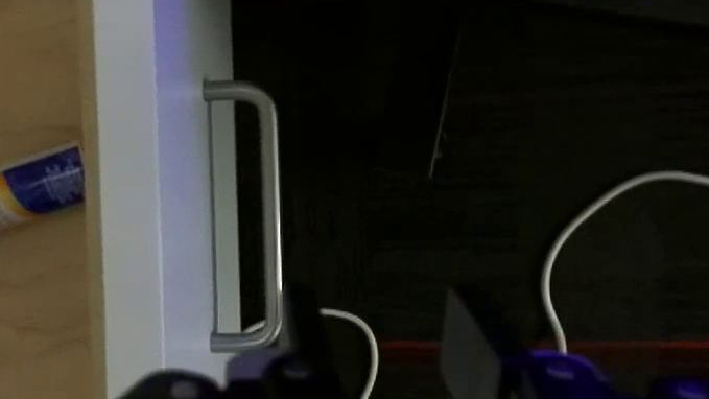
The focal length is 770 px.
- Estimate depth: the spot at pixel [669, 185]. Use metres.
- 1.010m.
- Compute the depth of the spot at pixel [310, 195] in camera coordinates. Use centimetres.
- 101.5cm.
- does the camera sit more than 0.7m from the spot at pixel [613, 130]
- Yes.
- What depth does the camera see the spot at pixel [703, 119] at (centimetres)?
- 101.3cm.
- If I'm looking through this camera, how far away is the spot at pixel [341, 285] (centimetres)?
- 101.6cm.
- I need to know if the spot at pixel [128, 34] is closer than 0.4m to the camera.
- Yes.
